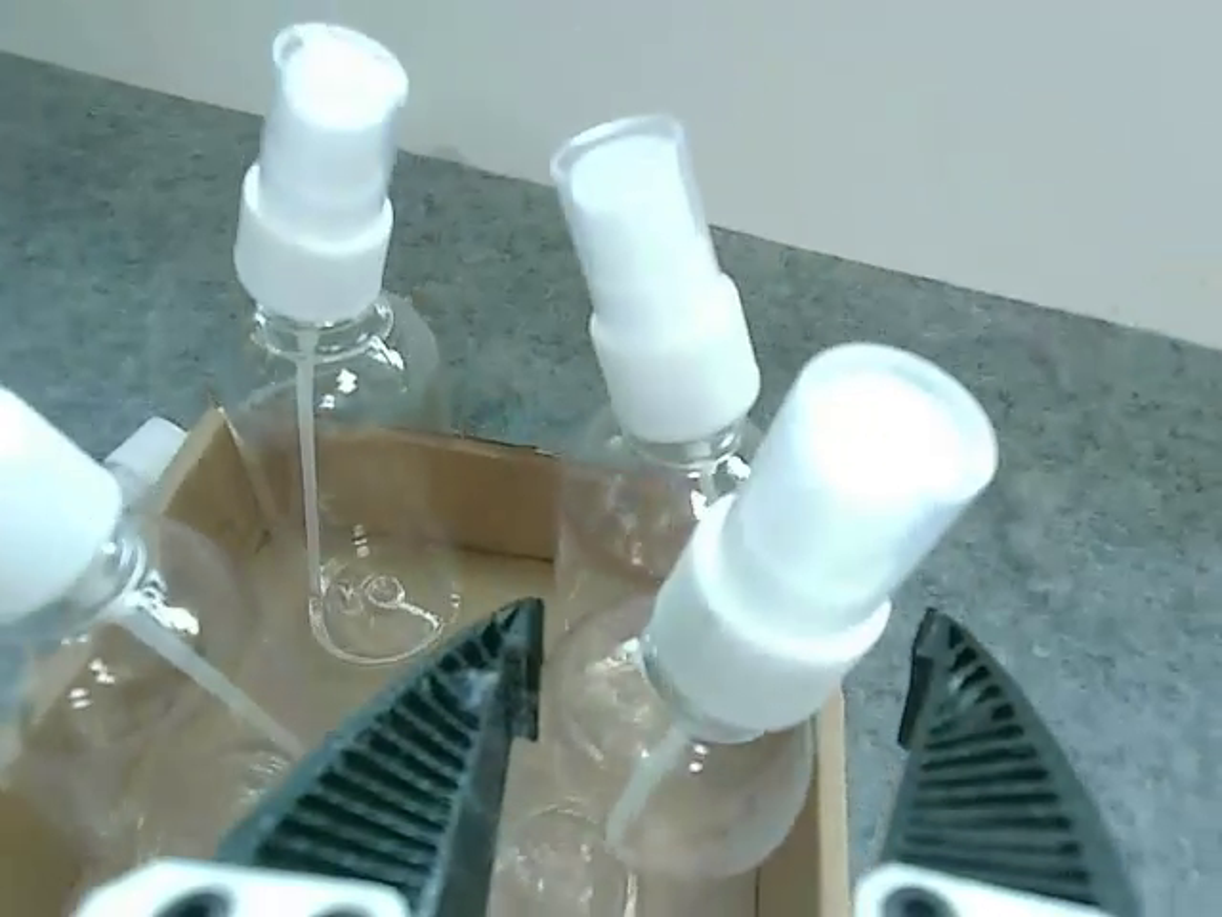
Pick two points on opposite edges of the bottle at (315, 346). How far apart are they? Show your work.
Actual size ~ 3.1 cm
Edge pixels: (254, 354), (430, 333)
Size in the image = sqrt((430 - 254)**2 + (354 - 333)**2) = 177 px
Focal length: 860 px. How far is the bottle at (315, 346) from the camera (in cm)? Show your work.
Distance from the camera = focal length * actual size / size in the image = 860 * 3.1 / 177 = 15.1 cm
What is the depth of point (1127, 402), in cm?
30.8
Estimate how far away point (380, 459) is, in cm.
17.1
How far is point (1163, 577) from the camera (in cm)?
25.7
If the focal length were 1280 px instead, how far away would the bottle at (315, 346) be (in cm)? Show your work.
Distance from the camera = focal length * actual size / size in the image = 1280 * 3.1 / 177 = 22.4 cm
